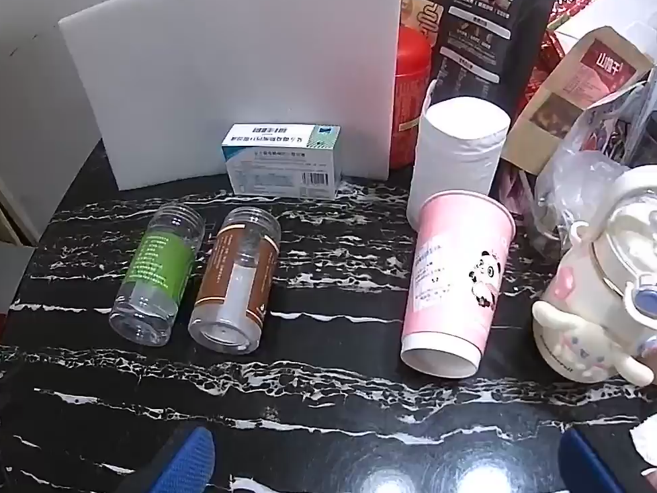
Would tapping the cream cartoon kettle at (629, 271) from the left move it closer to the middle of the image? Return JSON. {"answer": "no"}
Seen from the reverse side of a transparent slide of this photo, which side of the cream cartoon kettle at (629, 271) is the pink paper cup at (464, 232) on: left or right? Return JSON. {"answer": "right"}
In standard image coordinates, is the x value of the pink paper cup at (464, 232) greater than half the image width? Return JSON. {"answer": "yes"}
